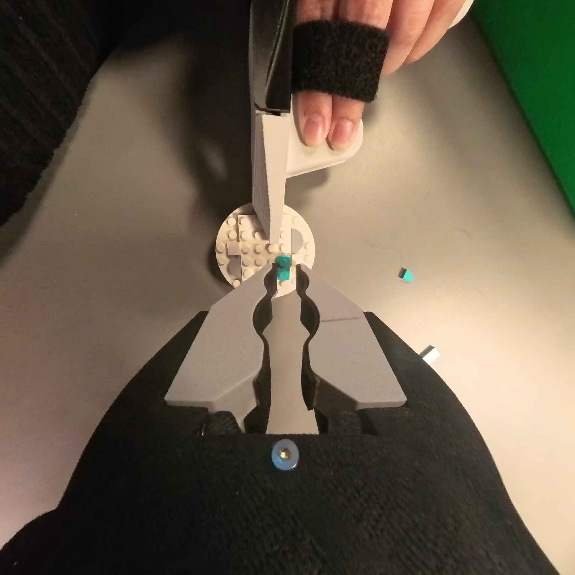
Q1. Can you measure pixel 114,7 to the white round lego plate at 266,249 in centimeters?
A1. 16.9 centimetres

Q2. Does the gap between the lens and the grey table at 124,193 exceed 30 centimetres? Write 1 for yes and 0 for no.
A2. 0

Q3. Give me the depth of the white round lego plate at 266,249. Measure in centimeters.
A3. 15.3 centimetres

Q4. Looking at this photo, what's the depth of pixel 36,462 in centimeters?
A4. 16.9 centimetres

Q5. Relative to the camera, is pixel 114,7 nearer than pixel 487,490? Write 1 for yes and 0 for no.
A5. 0

